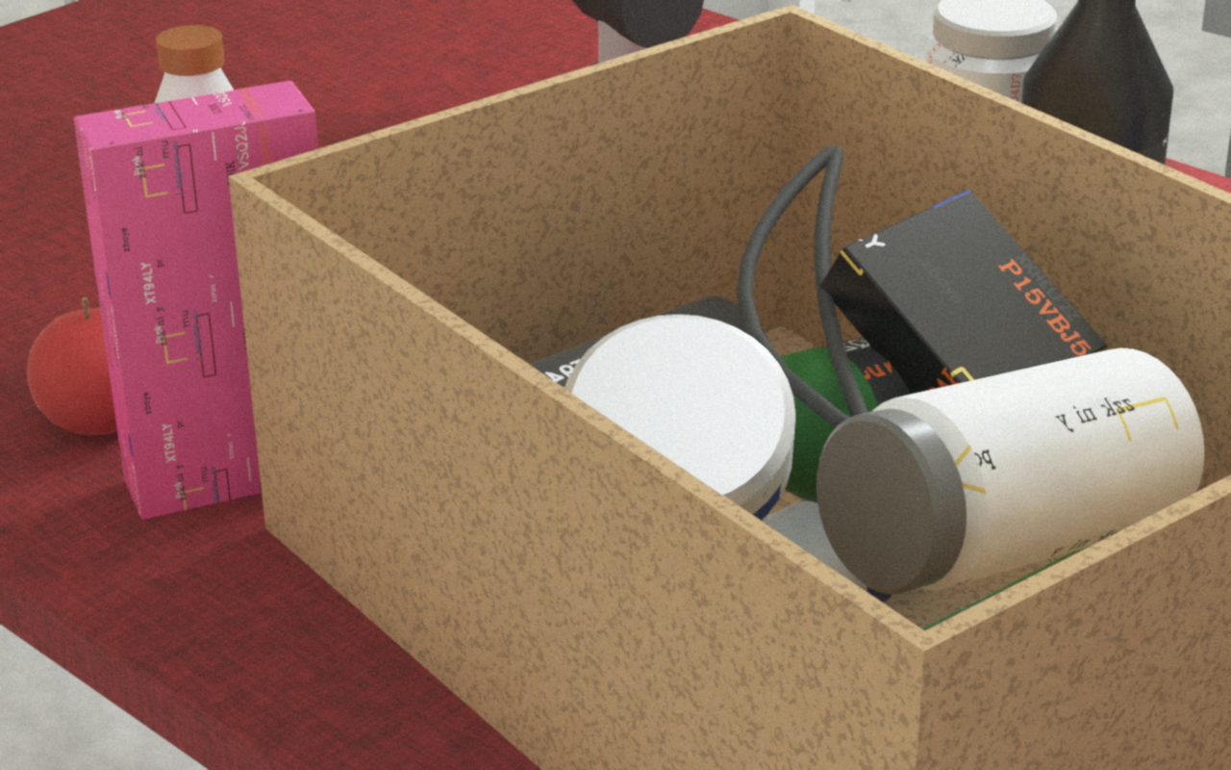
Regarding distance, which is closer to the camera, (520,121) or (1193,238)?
(1193,238)

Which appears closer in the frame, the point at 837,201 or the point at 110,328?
the point at 110,328

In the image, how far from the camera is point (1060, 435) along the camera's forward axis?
784 millimetres

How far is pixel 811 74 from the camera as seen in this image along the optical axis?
1.080m

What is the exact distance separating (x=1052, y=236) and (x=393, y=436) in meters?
0.300

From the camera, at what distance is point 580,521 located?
0.789 meters

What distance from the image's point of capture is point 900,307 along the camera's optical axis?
0.886 m

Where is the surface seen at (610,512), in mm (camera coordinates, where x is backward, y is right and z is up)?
(-771, -2, -42)

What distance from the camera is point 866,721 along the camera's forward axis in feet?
2.260

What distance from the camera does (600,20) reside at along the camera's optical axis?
133.1 centimetres

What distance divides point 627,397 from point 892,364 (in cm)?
12.3

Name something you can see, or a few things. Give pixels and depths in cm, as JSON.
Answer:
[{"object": "jar", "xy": [1006, 470], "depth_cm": 76.6}]

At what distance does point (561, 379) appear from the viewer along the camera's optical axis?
0.983m

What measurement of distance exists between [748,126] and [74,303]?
1.205ft

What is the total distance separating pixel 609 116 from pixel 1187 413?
32.4cm

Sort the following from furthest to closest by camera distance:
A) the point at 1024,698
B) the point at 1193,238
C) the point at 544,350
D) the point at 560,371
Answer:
the point at 544,350
the point at 560,371
the point at 1193,238
the point at 1024,698

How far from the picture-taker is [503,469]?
2.695ft

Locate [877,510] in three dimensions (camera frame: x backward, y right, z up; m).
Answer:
(-0.774, 0.088, -0.042)
